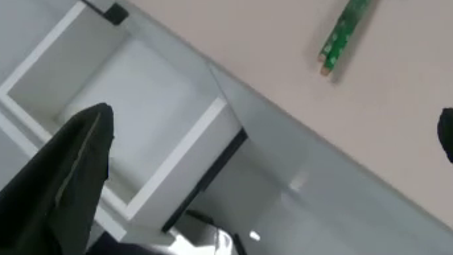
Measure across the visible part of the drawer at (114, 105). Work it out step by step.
Physical span ~ 33.9 cm
Edges: (43, 39), (198, 185)
Span in the image = sqrt((198 - 43)**2 + (185 - 39)**2) = 213 px
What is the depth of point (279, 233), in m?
1.062
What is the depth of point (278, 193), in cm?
109.2
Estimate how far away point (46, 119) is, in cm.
75.2
